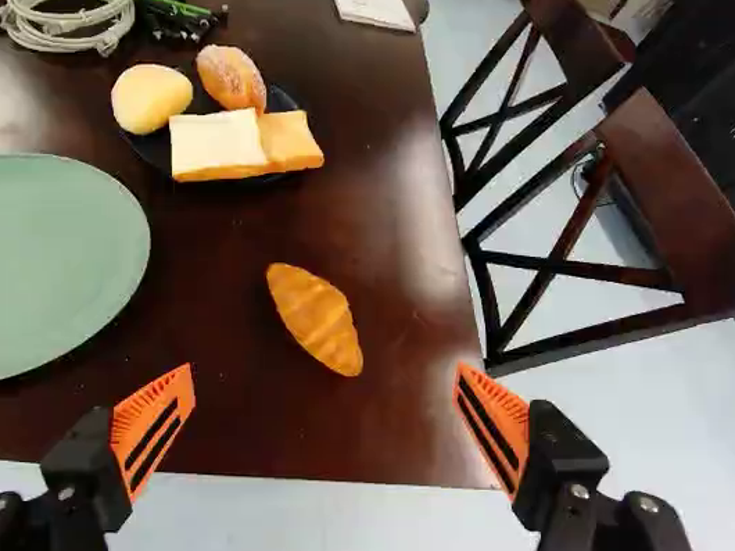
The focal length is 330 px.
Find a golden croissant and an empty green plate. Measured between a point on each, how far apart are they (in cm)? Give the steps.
Golden croissant: pixel (315, 318), depth: about 31.8 cm
Empty green plate: pixel (0, 268), depth: about 30.6 cm
Gap across the image: about 30.0 cm
Depth gap = 31.8 - 30.6 = 1.2 cm
Distance = sqrt(gap across the image^2 + depth gap^2) = sqrt(30.0^2 + 1.2^2) = 30.0 cm
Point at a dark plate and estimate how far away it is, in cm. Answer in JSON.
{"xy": [149, 150], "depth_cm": 40.9}
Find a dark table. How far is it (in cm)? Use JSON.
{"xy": [405, 425], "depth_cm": 32.9}
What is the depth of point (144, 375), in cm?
30.0
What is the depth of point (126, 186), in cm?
39.0
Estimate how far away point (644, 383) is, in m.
1.32
